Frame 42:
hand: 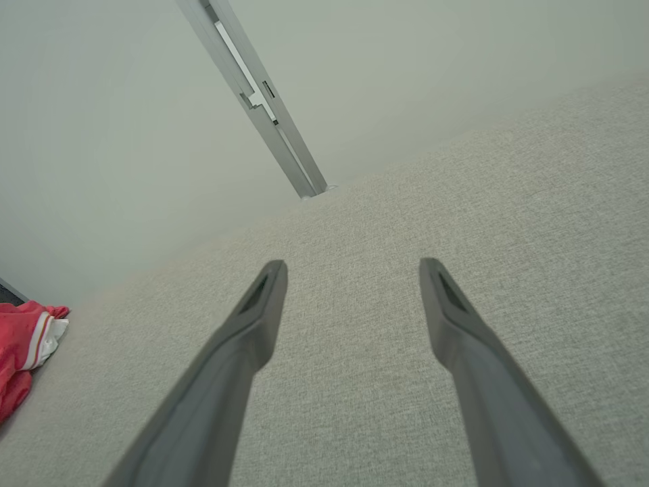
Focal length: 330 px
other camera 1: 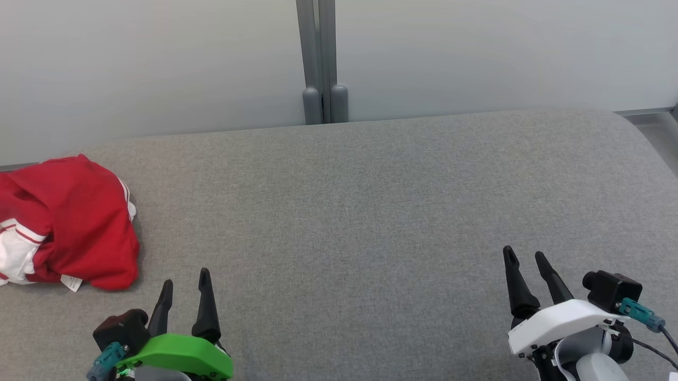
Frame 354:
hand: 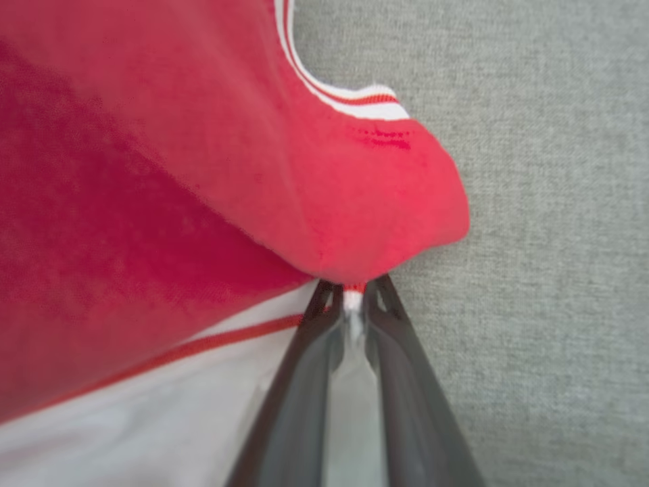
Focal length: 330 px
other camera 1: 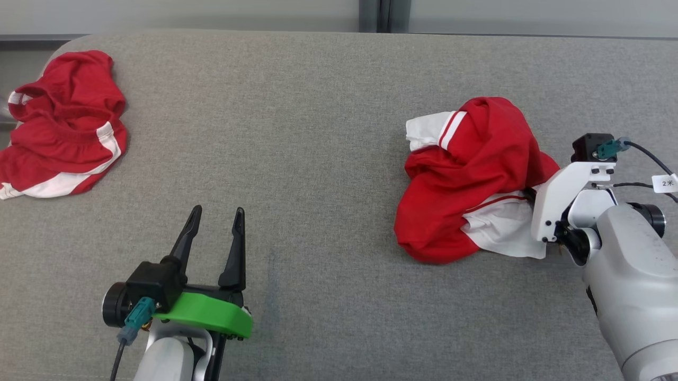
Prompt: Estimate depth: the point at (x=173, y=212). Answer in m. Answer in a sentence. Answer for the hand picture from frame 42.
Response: The point at (x=173, y=212) sits about 0.873 metres away.

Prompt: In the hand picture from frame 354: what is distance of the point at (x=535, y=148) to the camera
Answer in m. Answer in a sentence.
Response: The depth is 0.100 metres.

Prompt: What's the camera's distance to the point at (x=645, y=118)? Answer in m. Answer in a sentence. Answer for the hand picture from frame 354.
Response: It's 0.097 metres away.

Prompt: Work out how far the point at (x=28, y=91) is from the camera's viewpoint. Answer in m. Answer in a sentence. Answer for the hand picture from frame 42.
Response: I'd estimate 0.708 metres.

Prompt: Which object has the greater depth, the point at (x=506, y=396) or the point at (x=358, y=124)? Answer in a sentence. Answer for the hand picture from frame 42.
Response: The point at (x=358, y=124) is farther.

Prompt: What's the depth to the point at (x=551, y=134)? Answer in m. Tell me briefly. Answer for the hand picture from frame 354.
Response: Roughly 0.100 metres.

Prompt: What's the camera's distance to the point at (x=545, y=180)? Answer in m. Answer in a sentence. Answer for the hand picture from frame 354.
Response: It's 0.097 metres away.

